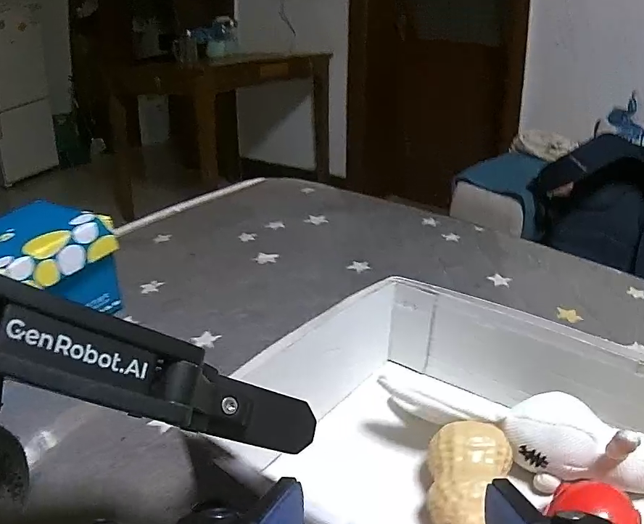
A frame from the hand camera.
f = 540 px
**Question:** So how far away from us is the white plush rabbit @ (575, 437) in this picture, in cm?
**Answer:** 24.9 cm

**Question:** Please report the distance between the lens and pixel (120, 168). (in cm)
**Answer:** 273.2 cm

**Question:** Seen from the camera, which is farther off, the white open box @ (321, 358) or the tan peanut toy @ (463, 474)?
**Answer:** The white open box

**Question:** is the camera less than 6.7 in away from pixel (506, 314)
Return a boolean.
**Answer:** False

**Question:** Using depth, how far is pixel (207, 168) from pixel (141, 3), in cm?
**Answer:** 233.0 cm

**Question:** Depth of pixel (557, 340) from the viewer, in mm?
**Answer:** 301 mm

